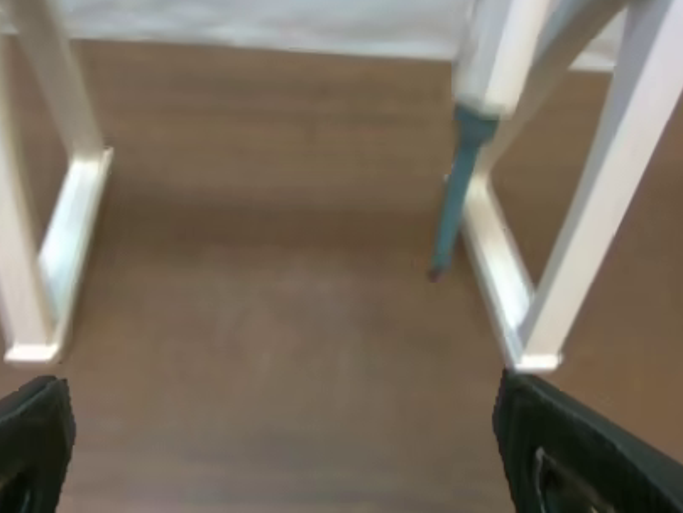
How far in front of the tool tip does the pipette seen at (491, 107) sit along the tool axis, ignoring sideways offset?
About 4.9in.
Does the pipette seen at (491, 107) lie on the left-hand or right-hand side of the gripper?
Right.
